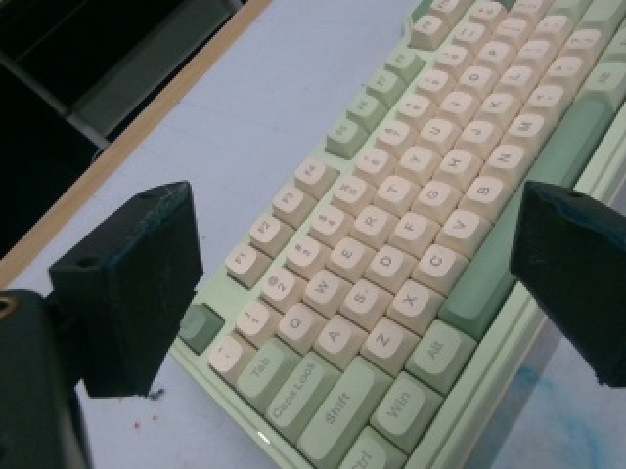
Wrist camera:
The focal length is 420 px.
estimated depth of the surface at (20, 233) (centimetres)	156.9
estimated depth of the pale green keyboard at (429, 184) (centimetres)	18.9
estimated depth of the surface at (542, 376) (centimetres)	15.5
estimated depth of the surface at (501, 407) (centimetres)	15.6
